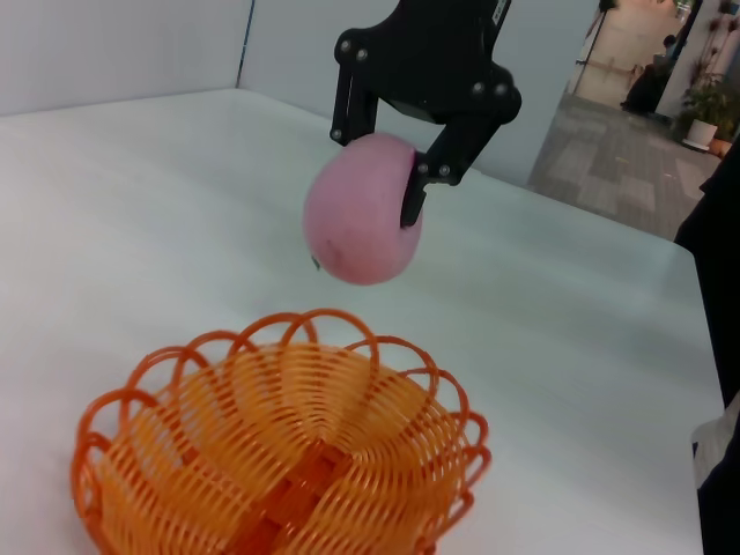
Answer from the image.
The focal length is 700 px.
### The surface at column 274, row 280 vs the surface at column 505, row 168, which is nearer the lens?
The surface at column 274, row 280.

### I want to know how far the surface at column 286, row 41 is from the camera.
12.4 inches.

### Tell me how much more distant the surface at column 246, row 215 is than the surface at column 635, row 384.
1.2 inches.

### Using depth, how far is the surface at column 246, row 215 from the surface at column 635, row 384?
4.4 inches.

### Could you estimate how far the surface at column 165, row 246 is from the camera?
6.7 inches.

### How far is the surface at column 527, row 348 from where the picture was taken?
6.7 inches.

